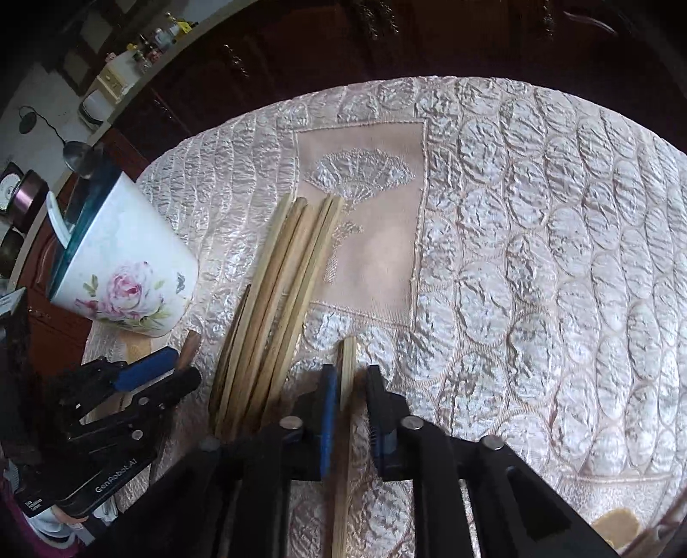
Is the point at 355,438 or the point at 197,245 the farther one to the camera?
the point at 197,245

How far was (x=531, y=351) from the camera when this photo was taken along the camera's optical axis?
10.2 centimetres

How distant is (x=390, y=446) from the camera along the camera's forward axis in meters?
0.075

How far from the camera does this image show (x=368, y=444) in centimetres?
11.1

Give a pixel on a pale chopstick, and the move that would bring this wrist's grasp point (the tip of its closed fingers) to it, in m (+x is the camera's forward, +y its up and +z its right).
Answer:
(347, 373), offset (-0.002, 0.002, -0.002)

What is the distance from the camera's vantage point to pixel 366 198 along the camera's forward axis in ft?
0.531

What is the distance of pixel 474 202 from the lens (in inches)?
5.25

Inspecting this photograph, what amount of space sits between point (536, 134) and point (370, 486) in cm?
21.8

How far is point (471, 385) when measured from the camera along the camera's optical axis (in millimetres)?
107

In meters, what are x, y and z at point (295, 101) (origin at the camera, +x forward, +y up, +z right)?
(0.171, 0.169, -0.044)

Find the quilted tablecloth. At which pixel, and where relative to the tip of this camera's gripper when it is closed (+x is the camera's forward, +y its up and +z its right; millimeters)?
(536, 257), offset (-15, 61, 100)

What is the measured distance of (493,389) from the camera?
4.02 inches

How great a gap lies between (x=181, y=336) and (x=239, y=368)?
78mm

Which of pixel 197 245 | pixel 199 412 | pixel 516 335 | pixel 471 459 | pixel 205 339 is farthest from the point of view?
pixel 197 245

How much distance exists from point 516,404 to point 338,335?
9.6 cm

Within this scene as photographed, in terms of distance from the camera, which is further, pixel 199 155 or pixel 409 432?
pixel 199 155

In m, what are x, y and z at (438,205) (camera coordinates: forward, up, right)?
(0.141, 0.057, 0.053)

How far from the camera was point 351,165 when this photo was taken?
166mm

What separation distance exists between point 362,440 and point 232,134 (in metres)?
0.269
